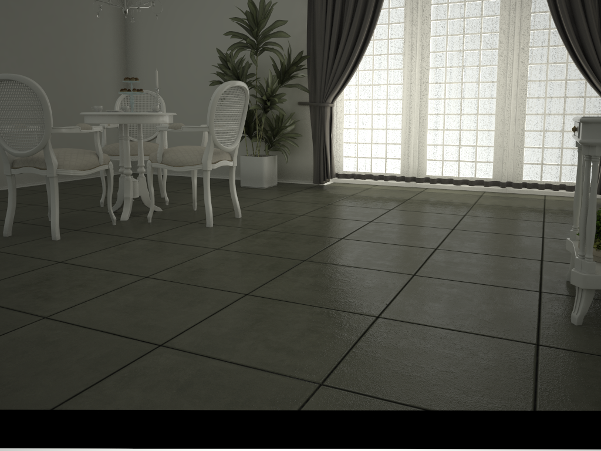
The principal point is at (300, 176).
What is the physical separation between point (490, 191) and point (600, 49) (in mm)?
1735

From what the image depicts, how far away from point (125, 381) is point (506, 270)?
6.52 feet

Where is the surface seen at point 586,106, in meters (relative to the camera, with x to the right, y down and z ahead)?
(2.68, -0.65, 4.85)

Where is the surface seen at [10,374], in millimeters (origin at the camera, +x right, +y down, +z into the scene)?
(-903, 619, 1616)

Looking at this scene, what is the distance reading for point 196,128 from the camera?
145 inches

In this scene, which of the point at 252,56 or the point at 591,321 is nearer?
the point at 591,321

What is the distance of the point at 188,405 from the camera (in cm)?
145

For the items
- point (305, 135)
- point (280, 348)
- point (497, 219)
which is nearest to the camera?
point (280, 348)

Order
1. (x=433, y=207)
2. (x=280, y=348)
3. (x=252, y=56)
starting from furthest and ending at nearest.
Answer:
(x=252, y=56), (x=433, y=207), (x=280, y=348)

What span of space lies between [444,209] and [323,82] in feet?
6.66

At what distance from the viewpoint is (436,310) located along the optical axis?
7.07ft

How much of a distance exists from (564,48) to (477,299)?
357cm

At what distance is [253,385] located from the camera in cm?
156

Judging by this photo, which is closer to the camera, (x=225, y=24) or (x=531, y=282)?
(x=531, y=282)

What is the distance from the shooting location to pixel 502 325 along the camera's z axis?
2.01 meters

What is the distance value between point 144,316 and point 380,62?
4197 millimetres

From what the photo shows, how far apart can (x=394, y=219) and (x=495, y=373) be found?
2.44 meters

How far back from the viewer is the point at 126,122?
3847 mm

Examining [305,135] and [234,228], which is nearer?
[234,228]

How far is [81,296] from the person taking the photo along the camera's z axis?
231 cm

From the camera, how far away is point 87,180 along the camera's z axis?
21.3 feet

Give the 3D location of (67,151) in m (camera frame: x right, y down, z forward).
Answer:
(-1.60, -0.17, 3.55)

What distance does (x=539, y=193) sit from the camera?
17.5 ft
